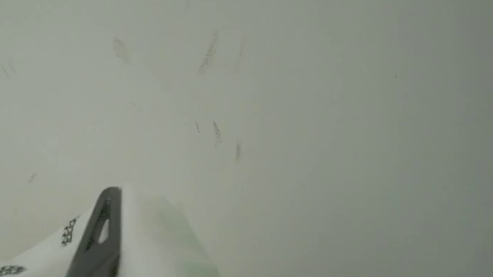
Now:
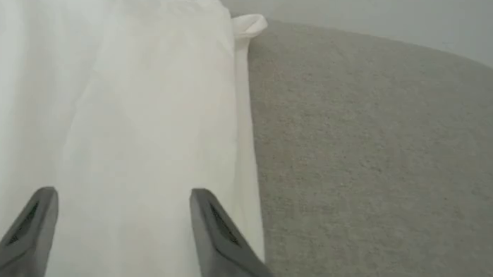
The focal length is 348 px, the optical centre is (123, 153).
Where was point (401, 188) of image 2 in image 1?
out of view
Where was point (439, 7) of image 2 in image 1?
out of view
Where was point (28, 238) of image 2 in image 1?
on the gripper
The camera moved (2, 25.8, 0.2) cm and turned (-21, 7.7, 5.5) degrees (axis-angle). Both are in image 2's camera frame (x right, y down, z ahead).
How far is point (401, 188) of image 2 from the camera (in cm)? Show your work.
Same point in image 1: out of view, so can't triangulate
Depth ≈ 16.6 cm
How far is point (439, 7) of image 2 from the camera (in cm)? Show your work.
Same point in image 1: out of view, so can't triangulate
Depth ≈ 38.7 cm
